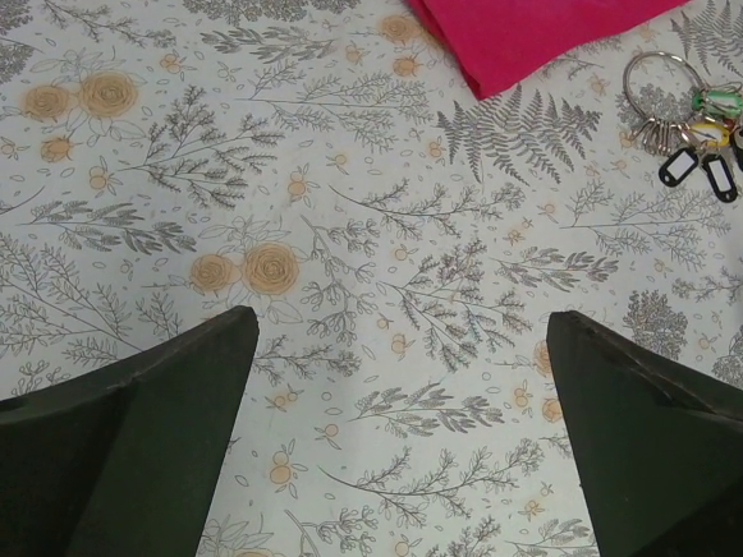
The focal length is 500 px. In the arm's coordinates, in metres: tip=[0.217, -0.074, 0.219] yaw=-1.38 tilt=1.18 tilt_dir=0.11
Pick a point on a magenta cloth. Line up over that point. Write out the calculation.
Magenta cloth: pixel (507, 7)
Where the gripper would land: (343, 373)
Gap right in the image: about 0.127 m
Gap up in the image: about 0.316 m
Image right, in the arm's axes = (cos(yaw), sin(yaw)) = (cos(-1.38), sin(-1.38)) = (0.190, -0.982)
Image up, in the arm's axes = (-sin(yaw), cos(yaw)) = (0.982, 0.190)
Move = gap right * image right + gap up * image up = 0.127 * (0.190, -0.982) + 0.316 * (0.982, 0.190) = (0.334, -0.065) m
Goal = tip + move = (0.217, -0.074) + (0.334, -0.065) = (0.551, -0.139) m
Distance to move = sqrt(0.334^2 + (-0.065)^2) = 0.340 m
Lined up already (within 0.02 m)? 0.340 >= 0.02, so no
